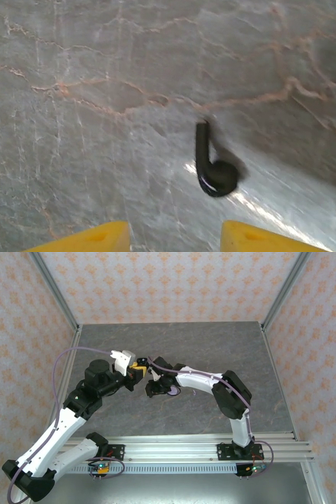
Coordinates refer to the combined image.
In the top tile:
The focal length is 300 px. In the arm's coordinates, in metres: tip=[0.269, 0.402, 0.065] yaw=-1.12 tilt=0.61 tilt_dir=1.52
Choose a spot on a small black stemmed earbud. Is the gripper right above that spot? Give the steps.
Small black stemmed earbud: at (215, 170)
Going straight down, the gripper lands at: (220, 193)
Offset right in the image ≈ -0.004 m
Offset up in the image ≈ 0.008 m
Image right, in the arm's axes = (cos(yaw), sin(yaw)) = (cos(-1.12), sin(-1.12)) = (0.436, -0.900)
Image up, in the arm's axes = (-sin(yaw), cos(yaw)) = (0.900, 0.436)
Move = offset right * image right + offset up * image up = -0.004 * (0.436, -0.900) + 0.008 * (0.900, 0.436) = (0.005, 0.007) m
Goal = tip + move = (0.269, 0.402) + (0.005, 0.007) = (0.274, 0.409) m
Distance to move = sqrt(0.005^2 + 0.007^2) = 0.009 m
Lined up (within 0.02 m)? 0.009 < 0.02, so yes
